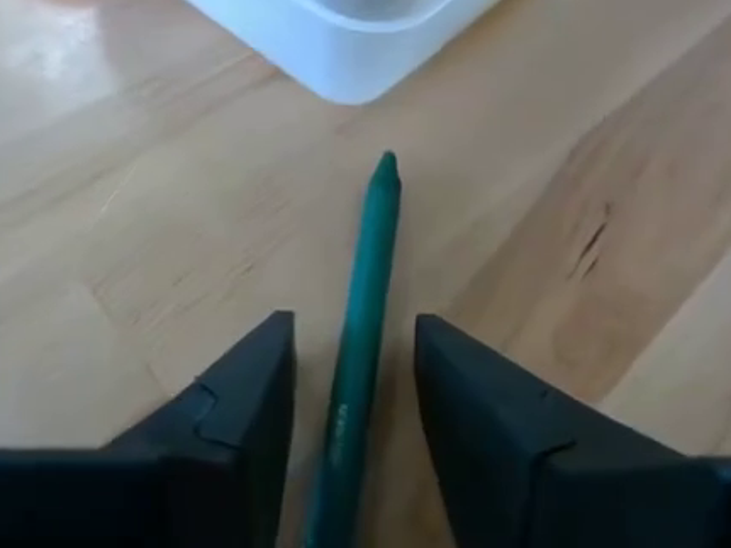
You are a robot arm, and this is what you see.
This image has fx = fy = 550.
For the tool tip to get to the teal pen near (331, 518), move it 1 cm to the left, 1 cm down and 3 cm back.
